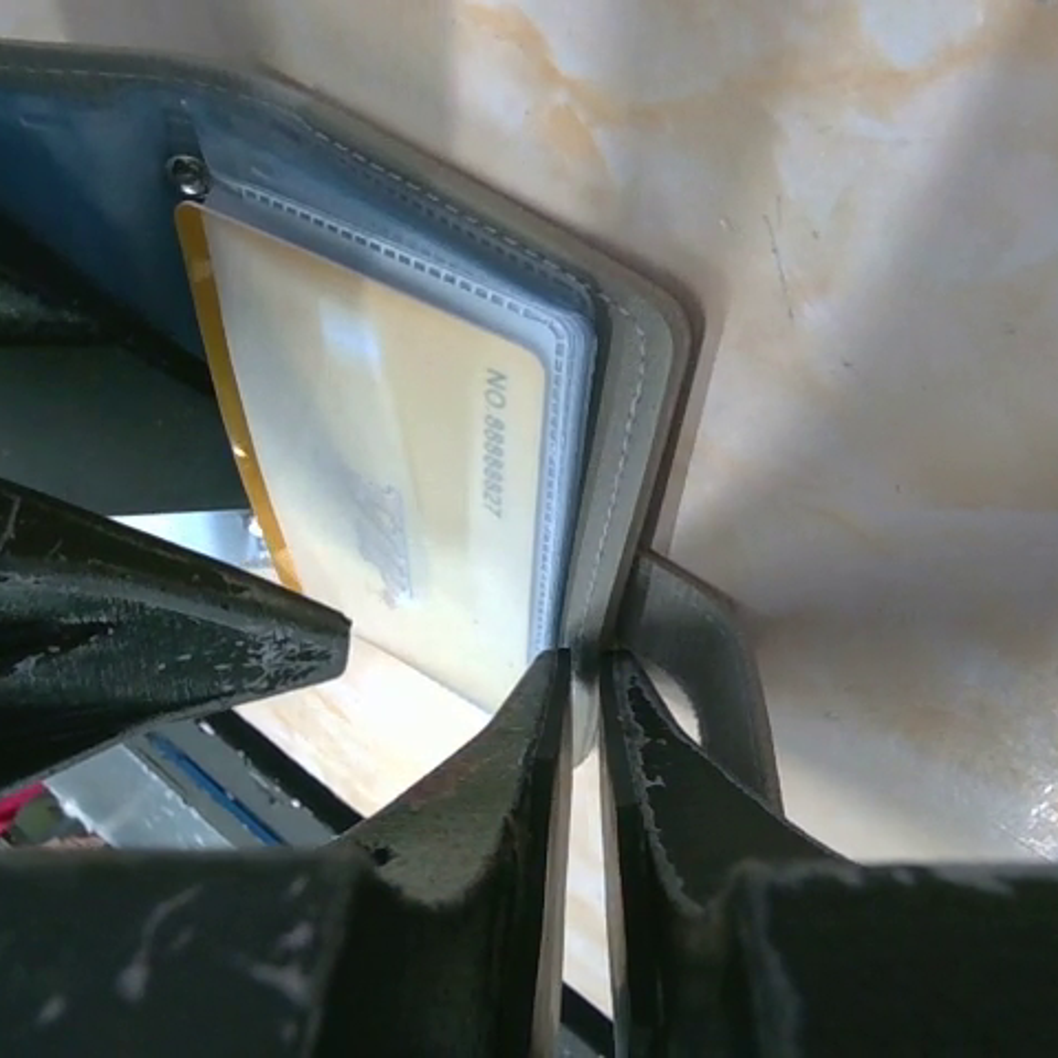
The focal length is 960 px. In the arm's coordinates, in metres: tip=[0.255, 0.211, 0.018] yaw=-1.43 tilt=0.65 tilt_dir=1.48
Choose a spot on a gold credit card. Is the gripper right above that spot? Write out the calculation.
Gold credit card: at (380, 397)
Spot straight below the gripper: (607, 645)
Error right in the picture ≈ -0.031 m
Error up in the picture ≈ 0.041 m
Picture right, in the arm's axes = (cos(yaw), sin(yaw)) = (cos(-1.43), sin(-1.43)) = (0.140, -0.990)
Picture up, in the arm's axes = (-sin(yaw), cos(yaw)) = (0.990, 0.140)
Move = error right × picture right + error up × picture up = -0.031 × (0.140, -0.990) + 0.041 × (0.990, 0.140) = (0.036, 0.036) m
New position = tip + move = (0.255, 0.211) + (0.036, 0.036) = (0.291, 0.247) m
Distance to move = √(0.036² + 0.036²) = 0.051 m
Lined up (within 0.02 m)? 0.051 ≥ 0.02, so no
